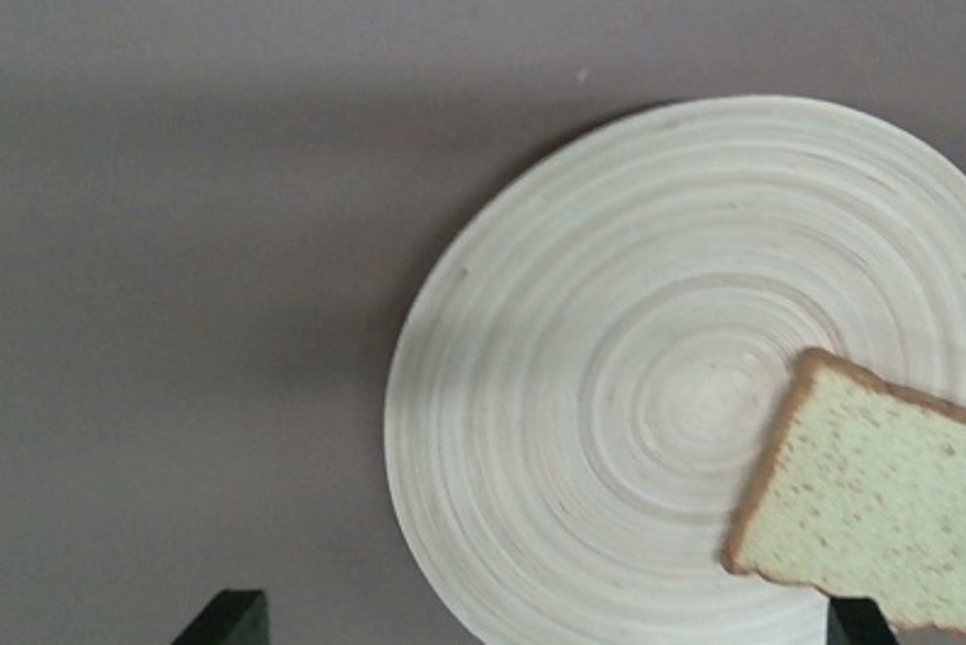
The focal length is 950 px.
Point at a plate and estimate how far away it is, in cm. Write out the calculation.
Location: (653, 422)
Edges: (477, 639), (914, 138)
Span in pixels = √((914 - 477)² + (639 - 138)²) = 665 px
Real span ≈ 29.8 cm
Distance from the camera = focal length × real span / span in pixels = 950 × 29.8 / 665 = 42.6 cm
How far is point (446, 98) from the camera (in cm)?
39.2
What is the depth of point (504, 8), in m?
0.384
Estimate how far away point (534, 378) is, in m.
0.420
